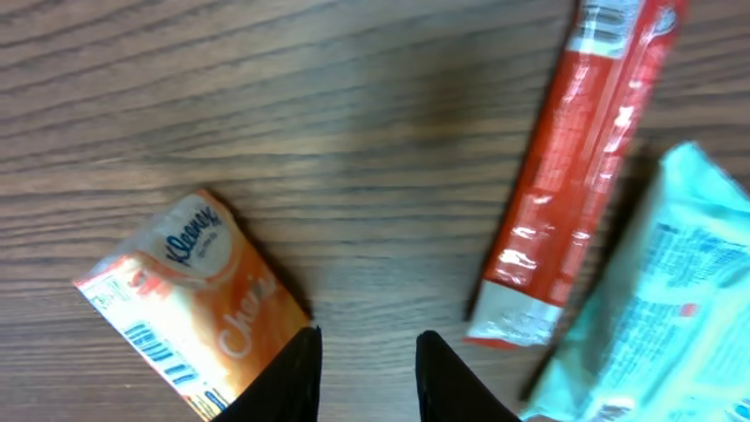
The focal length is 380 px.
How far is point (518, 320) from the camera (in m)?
0.15
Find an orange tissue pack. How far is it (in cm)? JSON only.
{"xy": [192, 307], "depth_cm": 11.1}
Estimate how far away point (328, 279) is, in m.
0.16
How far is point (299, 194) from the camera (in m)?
0.15
